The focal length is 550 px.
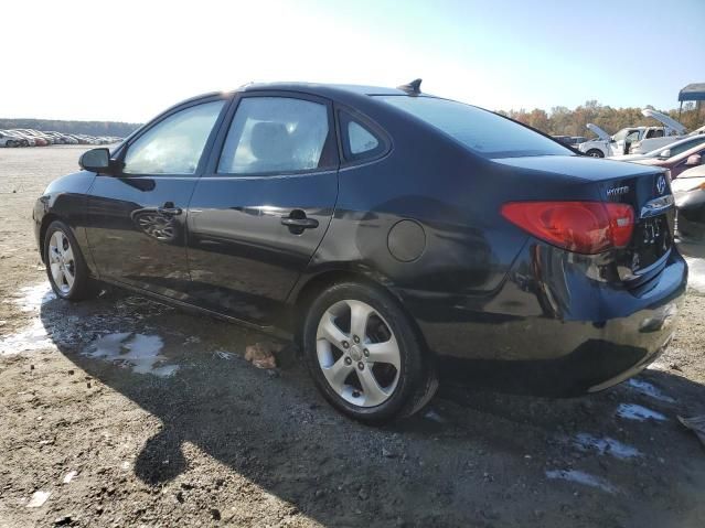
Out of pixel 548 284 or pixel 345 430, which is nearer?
pixel 548 284

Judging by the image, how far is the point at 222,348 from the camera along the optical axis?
3.64 metres

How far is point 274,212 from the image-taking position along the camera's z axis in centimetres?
280

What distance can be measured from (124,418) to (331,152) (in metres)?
1.70

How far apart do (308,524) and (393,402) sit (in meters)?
0.69

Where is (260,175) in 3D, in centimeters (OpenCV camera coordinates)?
(-49, -47, 295)

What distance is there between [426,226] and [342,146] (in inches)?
26.6

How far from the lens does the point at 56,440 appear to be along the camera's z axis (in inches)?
102

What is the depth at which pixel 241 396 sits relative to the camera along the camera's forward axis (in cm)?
302

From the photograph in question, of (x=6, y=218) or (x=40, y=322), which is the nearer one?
(x=40, y=322)

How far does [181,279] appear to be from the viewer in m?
3.40

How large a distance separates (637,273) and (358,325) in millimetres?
1235

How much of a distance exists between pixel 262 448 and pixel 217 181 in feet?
4.89

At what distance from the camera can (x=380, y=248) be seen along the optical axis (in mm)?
2420

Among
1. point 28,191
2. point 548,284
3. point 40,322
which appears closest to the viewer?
point 548,284

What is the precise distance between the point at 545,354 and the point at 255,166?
5.89 feet

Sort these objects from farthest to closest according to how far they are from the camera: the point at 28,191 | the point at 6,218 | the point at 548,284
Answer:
the point at 28,191
the point at 6,218
the point at 548,284

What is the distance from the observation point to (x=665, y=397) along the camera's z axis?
3034 millimetres

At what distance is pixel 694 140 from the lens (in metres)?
12.2

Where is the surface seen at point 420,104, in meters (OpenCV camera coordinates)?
(0.37, -0.87, 2.99)

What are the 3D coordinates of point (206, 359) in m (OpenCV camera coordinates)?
(-0.92, 0.61, 3.47)

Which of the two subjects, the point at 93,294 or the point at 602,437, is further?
the point at 93,294

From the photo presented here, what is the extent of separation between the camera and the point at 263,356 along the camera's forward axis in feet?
11.4
